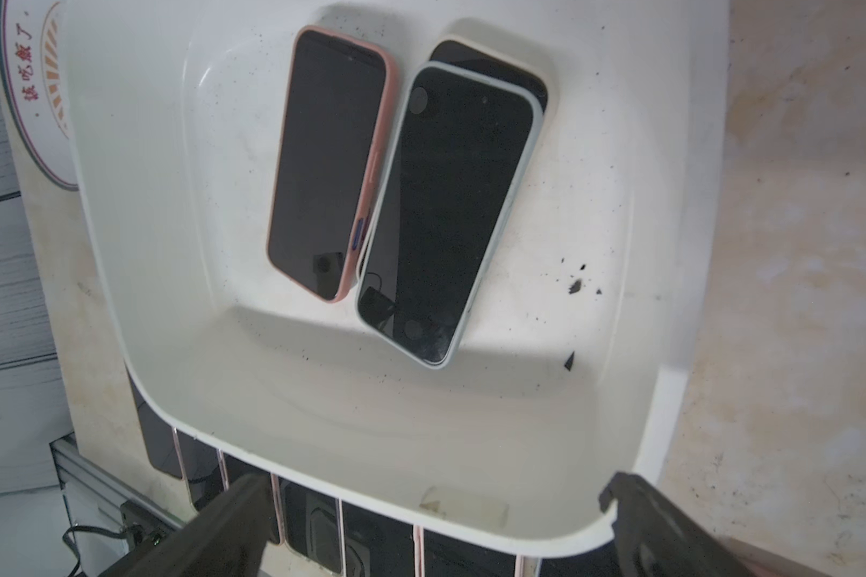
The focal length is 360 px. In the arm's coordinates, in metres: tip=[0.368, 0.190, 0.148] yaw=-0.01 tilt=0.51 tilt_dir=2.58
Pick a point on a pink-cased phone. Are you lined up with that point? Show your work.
Pink-cased phone: at (384, 121)
Spot straight below the gripper: (540, 322)
Gap right in the image ~ -0.089 m
Gap up in the image ~ 0.104 m
Image right, in the arm's axes = (cos(yaw), sin(yaw)) = (cos(-0.01), sin(-0.01)) = (1.000, -0.010)
Image up, in the arm's axes = (-sin(yaw), cos(yaw)) = (0.010, 1.000)
Move = gap right * image right + gap up * image up = -0.089 * (1.000, -0.010) + 0.104 * (0.010, 1.000) = (-0.088, 0.105) m
Target = tip + move = (0.368, 0.190) + (-0.088, 0.105) = (0.280, 0.295) m
Length of the move = sqrt((-0.088)**2 + 0.105**2) = 0.137 m
Lined up (within 0.02 m)? 0.137 >= 0.02, so no
